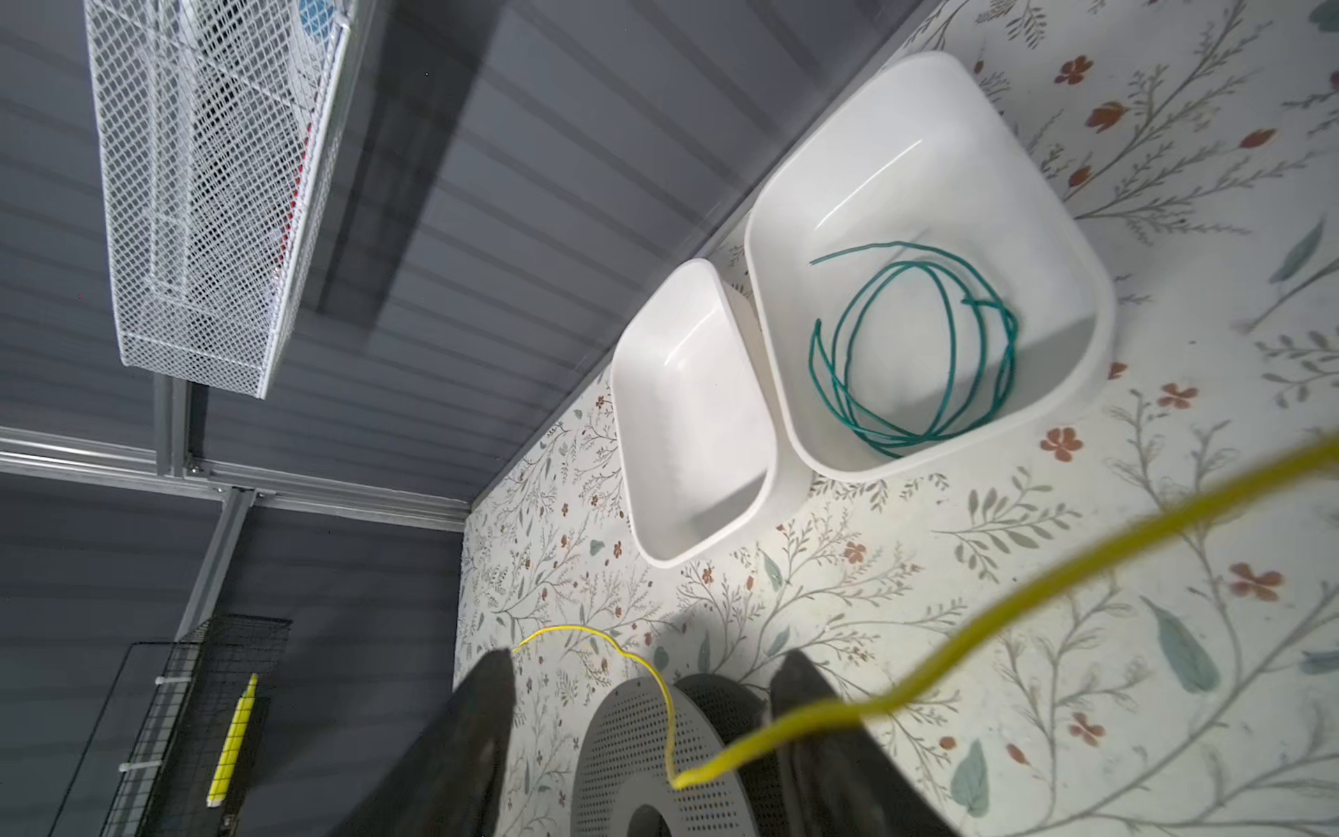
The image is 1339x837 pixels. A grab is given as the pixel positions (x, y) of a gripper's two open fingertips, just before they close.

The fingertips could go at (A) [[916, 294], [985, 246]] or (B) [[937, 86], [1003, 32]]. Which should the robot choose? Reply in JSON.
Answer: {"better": "A", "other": "finger_hits_object"}

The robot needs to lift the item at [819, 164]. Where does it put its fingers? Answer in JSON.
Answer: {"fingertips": [[916, 294], [989, 249]]}

